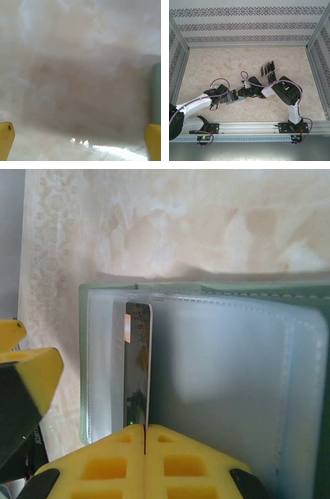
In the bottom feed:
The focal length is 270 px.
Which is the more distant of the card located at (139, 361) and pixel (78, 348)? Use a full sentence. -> Seen from the camera, of the card located at (139, 361) and pixel (78, 348) the further one is pixel (78, 348).
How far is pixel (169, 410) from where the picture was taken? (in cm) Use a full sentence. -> The depth of pixel (169, 410) is 10 cm.
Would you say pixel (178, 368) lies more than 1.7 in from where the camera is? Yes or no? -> yes
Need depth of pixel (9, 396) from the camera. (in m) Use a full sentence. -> The estimated depth of pixel (9, 396) from the camera is 0.13 m.
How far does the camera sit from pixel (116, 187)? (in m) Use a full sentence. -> The camera is separated from pixel (116, 187) by 0.15 m.
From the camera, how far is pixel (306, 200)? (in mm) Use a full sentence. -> Seen from the camera, pixel (306, 200) lies at a depth of 65 mm.
